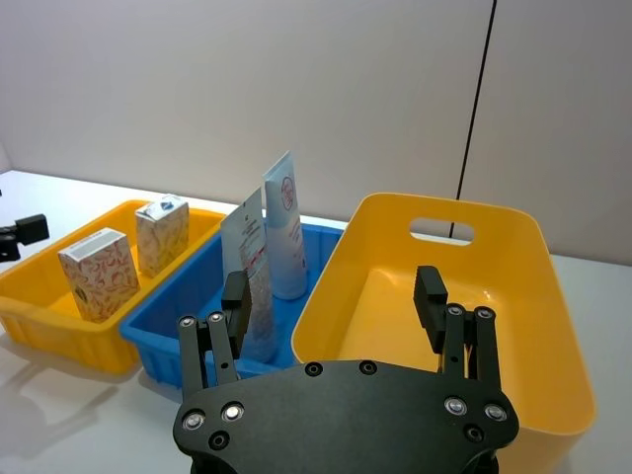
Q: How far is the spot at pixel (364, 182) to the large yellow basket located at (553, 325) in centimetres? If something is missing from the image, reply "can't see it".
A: 37.4
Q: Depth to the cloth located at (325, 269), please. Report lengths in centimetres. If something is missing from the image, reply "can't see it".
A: can't see it
